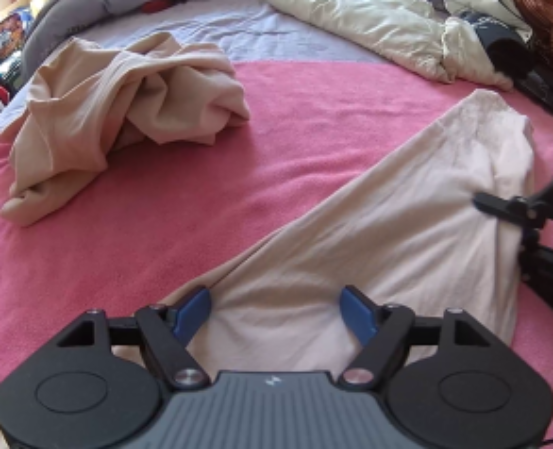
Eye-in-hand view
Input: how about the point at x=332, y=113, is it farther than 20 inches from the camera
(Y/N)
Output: N
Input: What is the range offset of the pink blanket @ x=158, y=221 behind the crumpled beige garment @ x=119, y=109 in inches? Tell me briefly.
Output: 1.2 inches more distance.
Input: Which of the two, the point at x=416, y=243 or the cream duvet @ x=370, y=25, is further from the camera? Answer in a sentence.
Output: I think the cream duvet @ x=370, y=25.
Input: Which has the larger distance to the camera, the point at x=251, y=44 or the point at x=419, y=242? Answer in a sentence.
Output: The point at x=251, y=44 is further.
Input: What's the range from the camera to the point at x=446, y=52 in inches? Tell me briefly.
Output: About 12.9 inches from the camera.
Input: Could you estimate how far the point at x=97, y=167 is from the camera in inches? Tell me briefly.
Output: Roughly 7.3 inches.
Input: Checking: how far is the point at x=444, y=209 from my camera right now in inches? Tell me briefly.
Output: Close to 6.9 inches.
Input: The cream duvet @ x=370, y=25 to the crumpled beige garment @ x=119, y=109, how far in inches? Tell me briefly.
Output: Best guess: 16.6 inches.
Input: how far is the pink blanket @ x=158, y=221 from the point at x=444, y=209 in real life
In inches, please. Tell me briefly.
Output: Around 7.7 inches, point to point.
